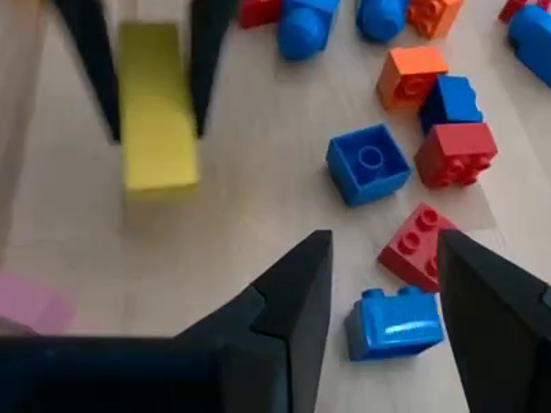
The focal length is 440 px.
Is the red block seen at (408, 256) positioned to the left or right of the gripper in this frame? Right
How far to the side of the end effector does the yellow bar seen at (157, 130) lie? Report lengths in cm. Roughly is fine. Left by 8cm
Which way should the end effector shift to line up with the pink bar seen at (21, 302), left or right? Left
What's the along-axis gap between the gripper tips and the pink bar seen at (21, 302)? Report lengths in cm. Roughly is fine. 3cm
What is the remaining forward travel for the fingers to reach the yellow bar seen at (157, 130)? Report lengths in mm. 55mm
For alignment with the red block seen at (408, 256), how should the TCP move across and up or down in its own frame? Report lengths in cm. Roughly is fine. Right by 2cm, down by 5cm
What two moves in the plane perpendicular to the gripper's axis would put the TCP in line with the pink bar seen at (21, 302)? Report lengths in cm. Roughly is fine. Left by 13cm, down by 4cm
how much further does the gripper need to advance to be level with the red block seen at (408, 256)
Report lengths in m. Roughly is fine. 0.08m
